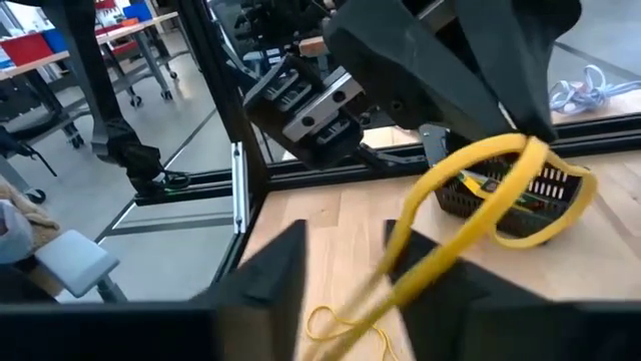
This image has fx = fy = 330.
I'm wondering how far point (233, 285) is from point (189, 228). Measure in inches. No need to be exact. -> 85 inches
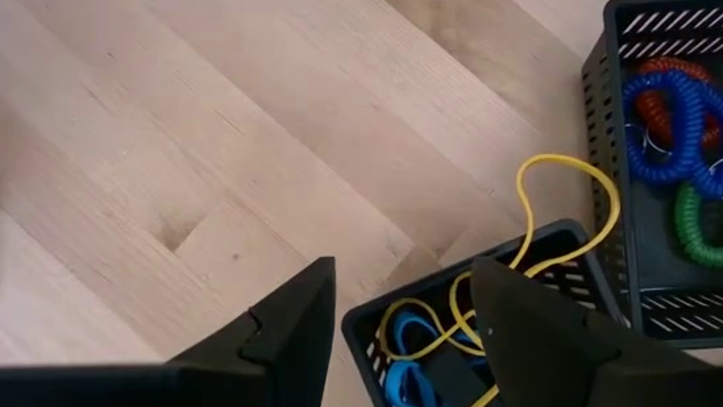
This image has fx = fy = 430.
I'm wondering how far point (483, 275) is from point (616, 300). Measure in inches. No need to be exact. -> 5 inches
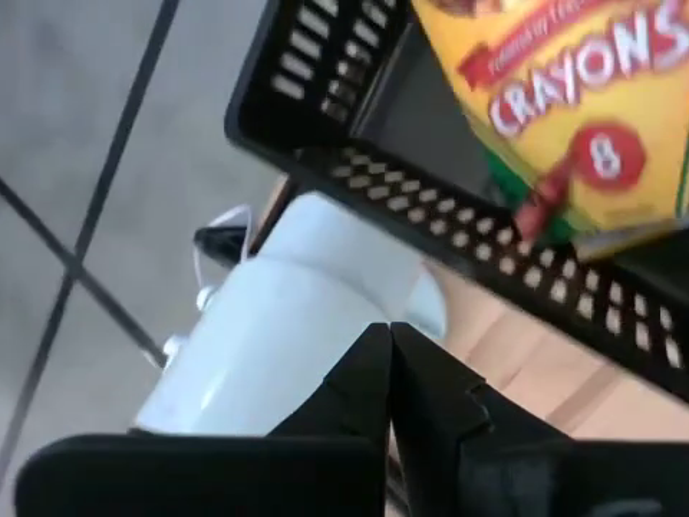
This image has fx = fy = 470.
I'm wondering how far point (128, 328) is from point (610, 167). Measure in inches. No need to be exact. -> 70 inches
